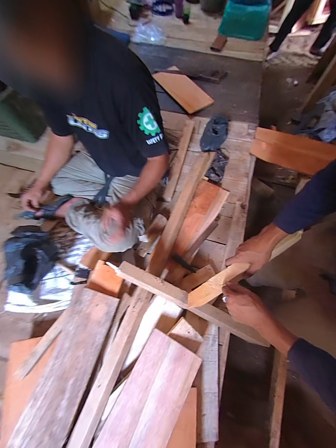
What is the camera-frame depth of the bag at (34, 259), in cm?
73.7
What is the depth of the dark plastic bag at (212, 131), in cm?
100.3
